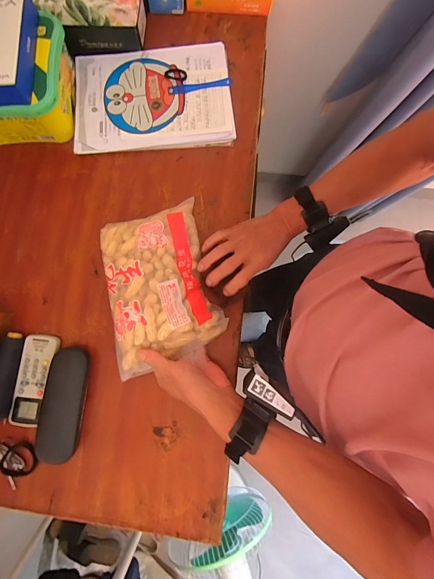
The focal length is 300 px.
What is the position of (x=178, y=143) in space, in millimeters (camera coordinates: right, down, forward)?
(-75, -278, 514)

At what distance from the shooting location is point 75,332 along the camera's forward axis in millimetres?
496

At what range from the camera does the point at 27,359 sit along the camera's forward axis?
18.76 inches

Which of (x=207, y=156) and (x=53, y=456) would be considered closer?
(x=53, y=456)

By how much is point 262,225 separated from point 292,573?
59.62 inches

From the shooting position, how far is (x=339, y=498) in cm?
37.1

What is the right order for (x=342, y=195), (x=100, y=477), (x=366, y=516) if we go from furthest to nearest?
(x=100, y=477)
(x=342, y=195)
(x=366, y=516)

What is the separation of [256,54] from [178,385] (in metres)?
0.63

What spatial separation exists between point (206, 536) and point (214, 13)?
92.4 centimetres

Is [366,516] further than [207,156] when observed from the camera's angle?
No

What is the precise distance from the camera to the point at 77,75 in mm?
500

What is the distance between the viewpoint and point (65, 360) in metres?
0.48

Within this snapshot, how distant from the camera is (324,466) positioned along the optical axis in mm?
392

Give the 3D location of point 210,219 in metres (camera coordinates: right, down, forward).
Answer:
(-0.014, -0.132, 0.523)

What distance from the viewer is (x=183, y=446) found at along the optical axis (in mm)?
497

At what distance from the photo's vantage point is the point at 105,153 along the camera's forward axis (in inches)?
20.10

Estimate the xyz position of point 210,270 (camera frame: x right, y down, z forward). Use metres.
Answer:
(-0.013, -0.036, 0.463)

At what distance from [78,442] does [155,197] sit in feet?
1.35

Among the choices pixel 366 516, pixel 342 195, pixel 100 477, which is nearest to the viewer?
pixel 366 516

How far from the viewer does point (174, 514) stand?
0.49m

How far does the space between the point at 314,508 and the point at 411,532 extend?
0.09 meters

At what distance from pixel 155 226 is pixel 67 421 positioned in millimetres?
326
